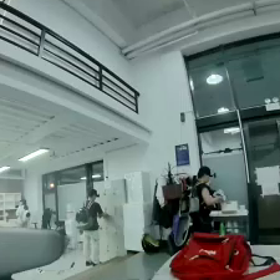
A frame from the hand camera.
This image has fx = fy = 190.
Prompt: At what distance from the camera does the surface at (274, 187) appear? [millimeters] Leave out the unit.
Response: 3108

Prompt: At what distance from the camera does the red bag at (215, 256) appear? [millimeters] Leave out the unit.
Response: 726

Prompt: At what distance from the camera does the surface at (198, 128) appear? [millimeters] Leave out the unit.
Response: 4069

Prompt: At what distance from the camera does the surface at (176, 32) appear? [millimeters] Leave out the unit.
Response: 4264

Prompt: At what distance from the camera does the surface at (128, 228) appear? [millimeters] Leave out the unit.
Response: 3489

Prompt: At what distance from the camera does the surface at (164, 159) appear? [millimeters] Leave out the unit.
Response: 3931

